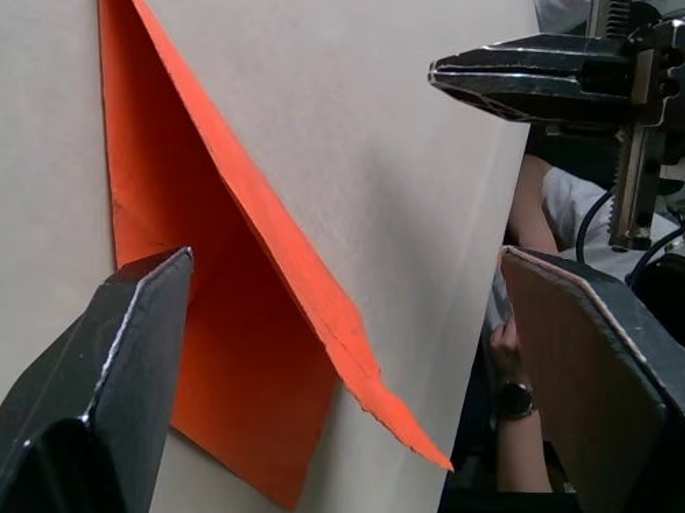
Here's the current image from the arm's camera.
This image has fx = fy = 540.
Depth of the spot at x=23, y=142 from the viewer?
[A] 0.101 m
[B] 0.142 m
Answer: A
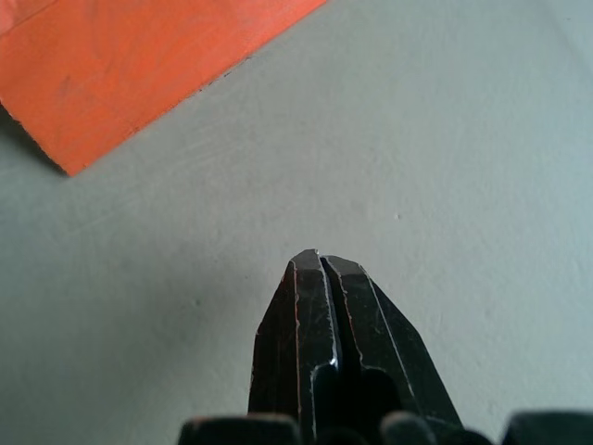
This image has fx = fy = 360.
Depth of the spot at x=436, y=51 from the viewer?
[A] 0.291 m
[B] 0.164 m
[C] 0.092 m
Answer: B
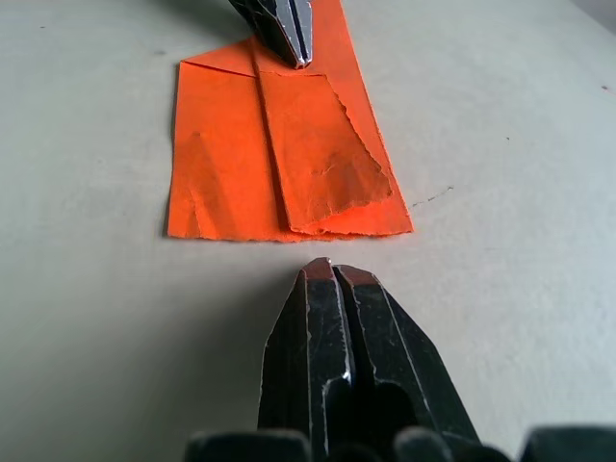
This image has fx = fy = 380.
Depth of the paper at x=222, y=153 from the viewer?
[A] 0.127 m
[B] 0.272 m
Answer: A
